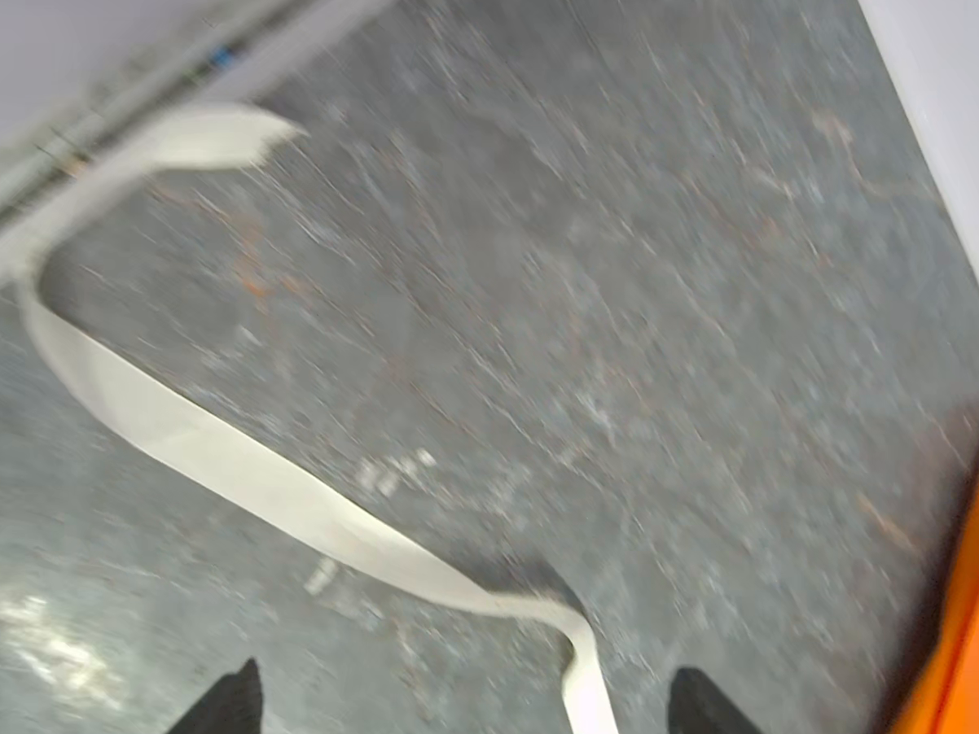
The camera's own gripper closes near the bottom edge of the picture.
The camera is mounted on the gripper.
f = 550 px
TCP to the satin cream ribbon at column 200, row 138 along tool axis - 18.7cm
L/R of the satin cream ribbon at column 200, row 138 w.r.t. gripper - left
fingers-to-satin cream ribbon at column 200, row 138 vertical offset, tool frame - 7.4cm up
